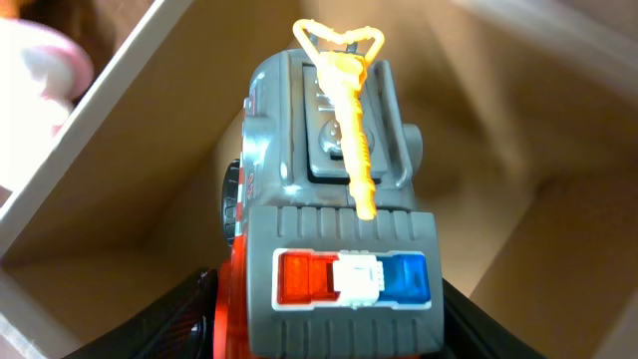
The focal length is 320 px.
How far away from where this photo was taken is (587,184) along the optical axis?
6.30 inches

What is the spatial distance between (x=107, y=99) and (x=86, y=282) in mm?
83

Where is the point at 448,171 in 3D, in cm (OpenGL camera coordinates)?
(7.8, 0.4, -19.2)

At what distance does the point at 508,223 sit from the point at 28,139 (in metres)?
0.273

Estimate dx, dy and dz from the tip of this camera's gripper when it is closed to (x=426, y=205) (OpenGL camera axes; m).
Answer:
(0.065, 0.018, -0.096)

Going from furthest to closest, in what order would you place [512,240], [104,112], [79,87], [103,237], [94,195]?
[79,87]
[512,240]
[103,237]
[94,195]
[104,112]

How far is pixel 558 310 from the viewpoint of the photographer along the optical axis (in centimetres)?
13.3

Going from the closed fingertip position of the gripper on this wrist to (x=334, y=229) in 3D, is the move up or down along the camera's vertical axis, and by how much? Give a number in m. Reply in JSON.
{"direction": "up", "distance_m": 0.025}

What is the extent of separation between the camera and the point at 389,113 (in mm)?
75

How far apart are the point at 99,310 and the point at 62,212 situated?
0.042 meters

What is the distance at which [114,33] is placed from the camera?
225 mm

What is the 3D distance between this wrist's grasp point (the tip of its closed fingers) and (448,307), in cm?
3.8

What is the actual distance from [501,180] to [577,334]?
0.089 m

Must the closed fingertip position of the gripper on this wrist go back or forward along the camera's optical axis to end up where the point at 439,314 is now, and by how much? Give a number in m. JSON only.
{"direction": "back", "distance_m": 0.028}

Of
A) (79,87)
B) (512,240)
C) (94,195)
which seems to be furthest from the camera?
(79,87)

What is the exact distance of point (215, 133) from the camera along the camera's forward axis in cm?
19.4

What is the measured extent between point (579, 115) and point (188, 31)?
0.524 ft

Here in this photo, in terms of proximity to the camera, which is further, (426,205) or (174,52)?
(426,205)

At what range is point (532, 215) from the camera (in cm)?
18.0

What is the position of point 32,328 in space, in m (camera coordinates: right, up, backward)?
(-0.094, -0.050, -0.106)

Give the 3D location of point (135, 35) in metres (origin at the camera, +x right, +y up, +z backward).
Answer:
(-0.061, 0.048, -0.108)

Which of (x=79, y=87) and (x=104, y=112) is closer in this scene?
(x=104, y=112)

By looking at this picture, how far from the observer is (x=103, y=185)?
0.137m

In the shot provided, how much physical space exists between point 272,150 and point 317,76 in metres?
0.022

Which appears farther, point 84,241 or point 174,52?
point 84,241

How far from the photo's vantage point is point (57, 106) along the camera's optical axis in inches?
7.31

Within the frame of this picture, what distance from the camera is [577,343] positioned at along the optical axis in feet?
0.388
